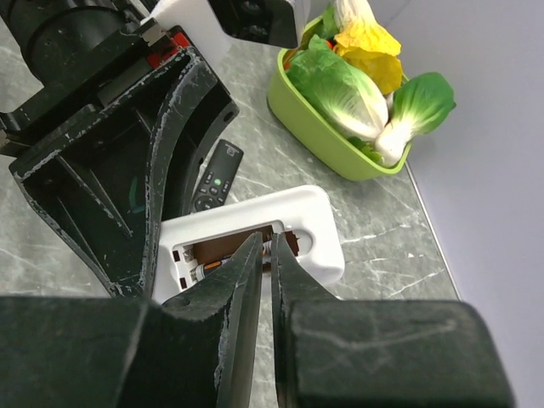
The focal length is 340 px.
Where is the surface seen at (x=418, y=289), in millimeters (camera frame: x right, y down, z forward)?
(242, 150, 573)

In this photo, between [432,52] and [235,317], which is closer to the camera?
[235,317]

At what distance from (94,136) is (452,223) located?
2.243 feet

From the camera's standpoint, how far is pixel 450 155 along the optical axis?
681 millimetres

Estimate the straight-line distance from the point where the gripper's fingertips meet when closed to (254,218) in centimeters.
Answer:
1.4

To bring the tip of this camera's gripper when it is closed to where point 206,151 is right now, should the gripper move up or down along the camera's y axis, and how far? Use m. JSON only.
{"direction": "up", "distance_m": 0.048}

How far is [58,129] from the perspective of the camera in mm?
144

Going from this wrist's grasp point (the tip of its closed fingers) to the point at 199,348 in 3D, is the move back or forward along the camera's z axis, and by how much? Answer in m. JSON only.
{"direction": "back", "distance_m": 0.096}

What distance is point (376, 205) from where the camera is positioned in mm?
612

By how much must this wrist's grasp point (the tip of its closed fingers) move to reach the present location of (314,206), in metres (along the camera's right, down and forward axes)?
(0.022, -0.016, 0.003)

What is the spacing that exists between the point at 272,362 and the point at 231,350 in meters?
0.331

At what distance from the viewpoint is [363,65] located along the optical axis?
22.44 inches

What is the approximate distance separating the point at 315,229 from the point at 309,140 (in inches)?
16.19

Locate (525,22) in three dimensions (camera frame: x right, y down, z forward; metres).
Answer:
(0.430, -0.312, 0.576)

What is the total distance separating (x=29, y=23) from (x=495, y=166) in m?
0.688

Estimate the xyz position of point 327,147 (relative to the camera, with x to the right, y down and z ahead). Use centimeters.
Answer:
(7.8, -8.6, 53.0)

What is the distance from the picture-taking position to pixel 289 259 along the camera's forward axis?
110mm

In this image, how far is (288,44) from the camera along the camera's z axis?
171 millimetres

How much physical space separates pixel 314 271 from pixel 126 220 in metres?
0.091

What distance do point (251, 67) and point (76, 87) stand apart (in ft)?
1.605

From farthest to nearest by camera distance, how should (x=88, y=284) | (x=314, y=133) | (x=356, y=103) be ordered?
(x=314, y=133), (x=356, y=103), (x=88, y=284)

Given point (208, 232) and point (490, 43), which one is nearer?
point (208, 232)

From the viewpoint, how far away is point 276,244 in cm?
12.9

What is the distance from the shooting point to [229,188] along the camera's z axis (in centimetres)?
43.7

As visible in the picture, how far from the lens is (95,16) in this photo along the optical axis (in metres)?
0.162

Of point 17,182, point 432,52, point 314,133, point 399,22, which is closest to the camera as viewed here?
point 17,182

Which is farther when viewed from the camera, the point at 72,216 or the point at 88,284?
the point at 88,284
